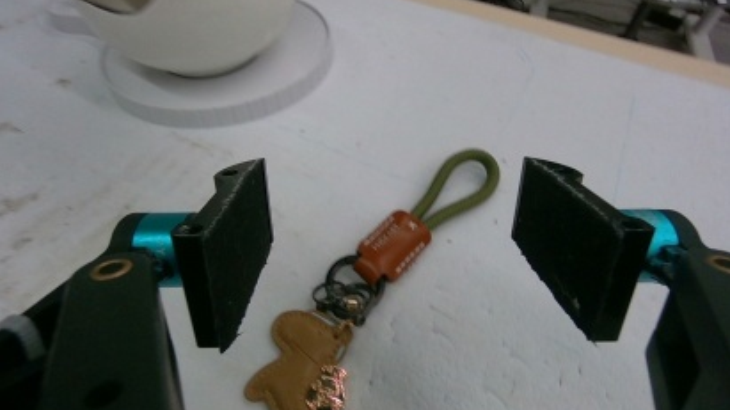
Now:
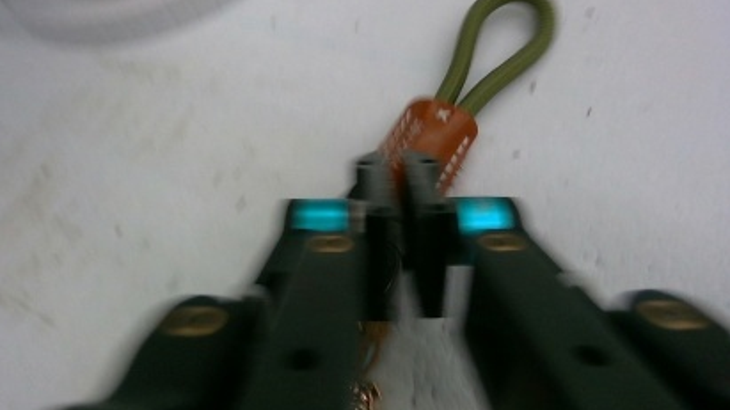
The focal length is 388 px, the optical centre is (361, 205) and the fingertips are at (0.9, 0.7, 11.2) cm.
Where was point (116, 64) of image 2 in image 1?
[187, 141]
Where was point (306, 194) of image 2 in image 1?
[315, 249]
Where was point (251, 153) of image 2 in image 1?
[279, 217]
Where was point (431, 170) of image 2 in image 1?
[396, 258]
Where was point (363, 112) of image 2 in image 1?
[358, 202]
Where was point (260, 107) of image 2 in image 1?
[288, 187]
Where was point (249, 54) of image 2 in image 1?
[283, 150]
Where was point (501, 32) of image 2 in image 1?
[462, 179]
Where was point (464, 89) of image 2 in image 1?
[430, 210]
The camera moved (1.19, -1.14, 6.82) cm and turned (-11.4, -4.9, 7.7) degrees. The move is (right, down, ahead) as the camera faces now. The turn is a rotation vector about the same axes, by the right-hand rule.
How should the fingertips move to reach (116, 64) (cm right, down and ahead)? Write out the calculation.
Match in image 1: (187, 141)
Lens distortion: small
Corrected for the turn = (187, 141) rotated by (11.4, 4.9, -7.7) degrees = (206, 85)
Parallax in x = 206 - 116 = 90 px
Pixels from centre = 206 - 361 = -155 px
Depth = (focal length * move right - pixels from centre * move ahead) / parallax = (388 * 1.19 - (-155) * 6.82) / 90 = (461.72 - (-1057.1)) / 90 = 1518.82 / 90 = 16.9 cm
Right of the camera = (x - centre x) * depth / focal length = (116 - 361) * 16.9 / 388 = -10.7 cm
Down from the camera = (y - centre y) * depth / focal length = (64 - 205) * 16.9 / 388 = -6.1 cm
From the fingertips = (right, down, depth) - fingertips = (-10.7, -6.1, 16.9) - (0.9, 0.7, 11.2) = (-11.6, -6.8, 5.7) cm
Is that point where the fingertips would close? no
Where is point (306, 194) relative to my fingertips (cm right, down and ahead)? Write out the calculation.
Match in image 1: (315, 249)
Lens distortion: small
Corrected for the turn = (315, 249) rotated by (11.4, 4.9, -7.7) degrees = (350, 175)
Parallax in x = 350 - 306 = 44 px
Pixels from centre = 350 - 361 = -11 px
Depth = (focal length * move right - pixels from centre * move ahead) / parallax = (388 * 1.19 - (-11) * 6.82) / 44 = (461.72 - (-75.02)) / 44 = 536.74 / 44 = 12.2 cm
Right of the camera = (x - centre x) * depth / focal length = (306 - 361) * 12.2 / 388 = -1.7 cm
Down from the camera = (y - centre y) * depth / focal length = (194 - 205) * 12.2 / 388 = -0.3 cm
From the fingertips = (right, down, depth) - fingertips = (-1.7, -0.3, 12.2) - (0.9, 0.7, 11.2) = (-2.6, -1.0, 1.0) cm
Is that point where the fingertips would close? maybe
